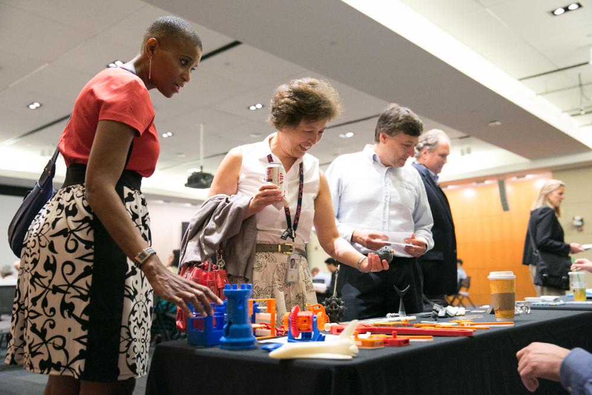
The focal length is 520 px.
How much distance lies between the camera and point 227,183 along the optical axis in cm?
168

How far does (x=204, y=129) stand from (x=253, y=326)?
24.9ft

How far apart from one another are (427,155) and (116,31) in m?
3.47

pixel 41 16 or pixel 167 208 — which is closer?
pixel 41 16

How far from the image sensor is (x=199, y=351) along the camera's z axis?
3.39 ft

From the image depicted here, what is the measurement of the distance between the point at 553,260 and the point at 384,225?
3.11 m

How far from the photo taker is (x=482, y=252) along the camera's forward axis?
12.2m

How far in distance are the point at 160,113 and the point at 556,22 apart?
5.27 m

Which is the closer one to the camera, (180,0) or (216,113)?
(180,0)

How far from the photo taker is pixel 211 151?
32.8 ft

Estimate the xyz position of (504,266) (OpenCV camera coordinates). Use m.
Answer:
(4.78, 1.59, 11.91)

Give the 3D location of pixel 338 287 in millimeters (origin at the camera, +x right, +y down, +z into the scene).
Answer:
(184, 392, 2258)

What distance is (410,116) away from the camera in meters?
2.35

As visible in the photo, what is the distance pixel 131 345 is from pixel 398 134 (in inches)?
63.0

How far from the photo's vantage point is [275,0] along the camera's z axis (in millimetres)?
4016

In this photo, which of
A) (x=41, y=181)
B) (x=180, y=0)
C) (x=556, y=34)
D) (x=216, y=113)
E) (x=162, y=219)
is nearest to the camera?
(x=41, y=181)

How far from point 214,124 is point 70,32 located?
3321 millimetres

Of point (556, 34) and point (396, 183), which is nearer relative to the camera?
point (396, 183)

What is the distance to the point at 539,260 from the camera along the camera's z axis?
4754 millimetres

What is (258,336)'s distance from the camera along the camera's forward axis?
3.88 feet

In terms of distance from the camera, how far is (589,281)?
32.9ft

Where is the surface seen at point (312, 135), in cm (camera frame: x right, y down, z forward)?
(6, -20, 171)

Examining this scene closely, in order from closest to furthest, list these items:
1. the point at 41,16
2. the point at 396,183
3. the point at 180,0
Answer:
the point at 396,183 < the point at 180,0 < the point at 41,16
